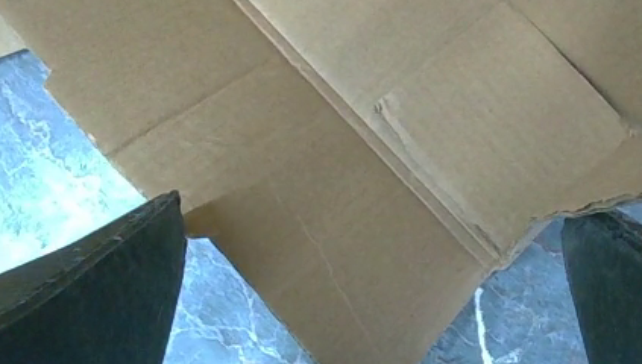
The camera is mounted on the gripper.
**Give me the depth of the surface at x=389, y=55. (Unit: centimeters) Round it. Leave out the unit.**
19

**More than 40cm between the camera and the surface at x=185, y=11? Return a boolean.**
false

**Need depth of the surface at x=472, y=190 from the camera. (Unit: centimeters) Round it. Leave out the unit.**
18

